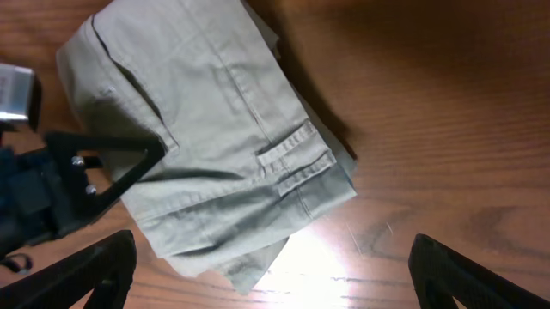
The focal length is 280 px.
Question: Is pixel column 434, row 136 at a shallower depth than pixel column 21, row 64? Reply YES or NO.
Answer: YES

Question: What's the distance to pixel column 189, row 79 from the camera position in cm?
Answer: approx. 22.2 centimetres

Question: Which of the two, pixel column 457, row 179 or pixel column 39, row 265, is further from the camera?
Answer: pixel column 39, row 265

Question: What's the range from the camera to pixel column 452, row 148 in cm?
Answer: approx. 23.3 centimetres

Question: Please tell me the depth of pixel column 297, row 150 as seen from the camera. (Unit: cm)
Answer: approx. 21.6 centimetres

